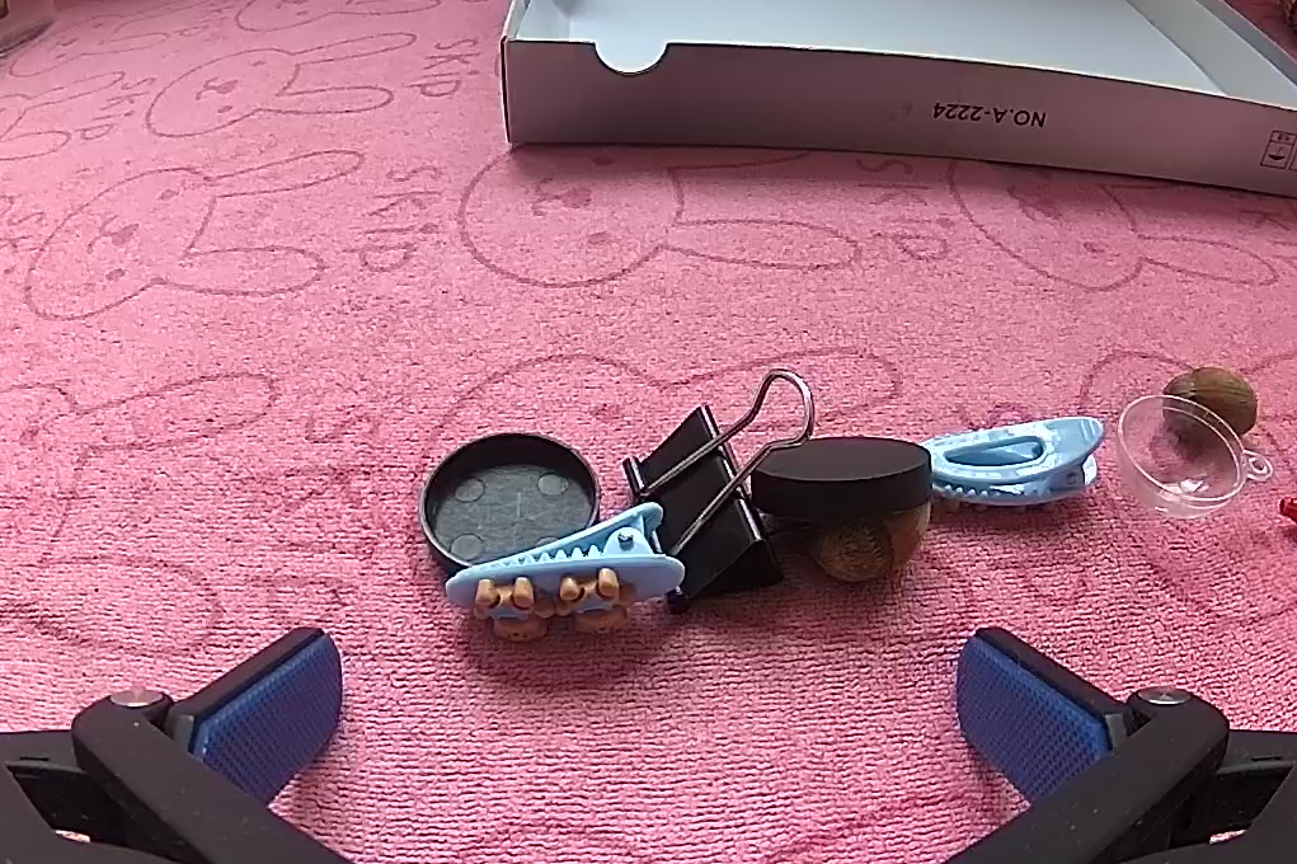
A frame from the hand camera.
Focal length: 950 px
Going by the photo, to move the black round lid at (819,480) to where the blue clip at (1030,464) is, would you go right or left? right
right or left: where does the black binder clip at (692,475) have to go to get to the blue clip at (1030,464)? right
